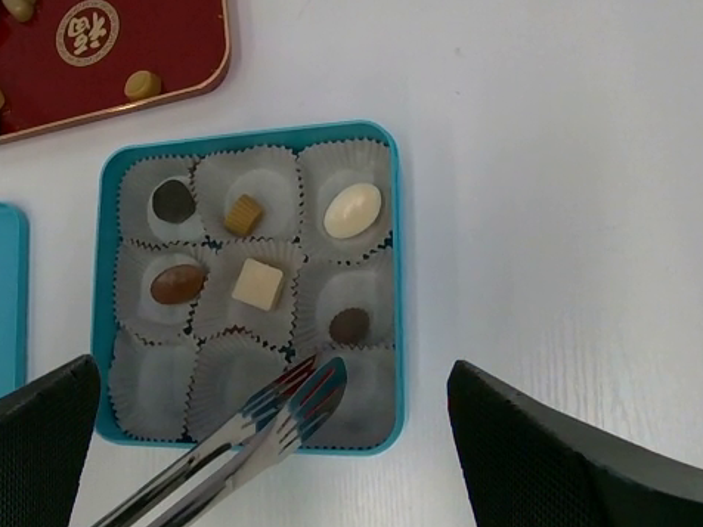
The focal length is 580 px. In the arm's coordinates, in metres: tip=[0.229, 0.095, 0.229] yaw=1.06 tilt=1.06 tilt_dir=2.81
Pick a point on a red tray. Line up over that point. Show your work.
Red tray: pixel (158, 0)
Spot straight below the gripper: (378, 389)
Error right in the image ≈ -0.158 m
Error up in the image ≈ 0.288 m
Image right, in the arm's axes = (cos(yaw), sin(yaw)) = (cos(1.06), sin(1.06)) = (0.489, 0.872)
Image up, in the arm's axes = (-sin(yaw), cos(yaw)) = (-0.872, 0.489)
Move = error right * image right + error up * image up = -0.158 * (0.489, 0.872) + 0.288 * (-0.872, 0.489) = (-0.328, 0.003) m
New position = tip + move = (0.229, 0.095) + (-0.328, 0.003) = (-0.099, 0.098) m
Length of the move = sqrt((-0.328)^2 + 0.003^2) = 0.328 m
Already lined up (within 0.02 m)? 0.328 >= 0.02, so no
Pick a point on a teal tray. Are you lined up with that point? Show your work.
Teal tray: pixel (294, 138)
Spot straight below the gripper: (378, 389)
Error right in the image ≈ -0.042 m
Error up in the image ≈ 0.149 m
Image right, in the arm's axes = (cos(yaw), sin(yaw)) = (cos(1.06), sin(1.06)) = (0.489, 0.872)
Image up, in the arm's axes = (-sin(yaw), cos(yaw)) = (-0.872, 0.489)
Move = error right * image right + error up * image up = -0.042 * (0.489, 0.872) + 0.149 * (-0.872, 0.489) = (-0.150, 0.036) m
New position = tip + move = (0.229, 0.095) + (-0.150, 0.036) = (0.079, 0.131) m
Length of the move = sqrt((-0.150)^2 + 0.036^2) = 0.154 m
Lined up (within 0.02 m)? 0.154 >= 0.02, so no
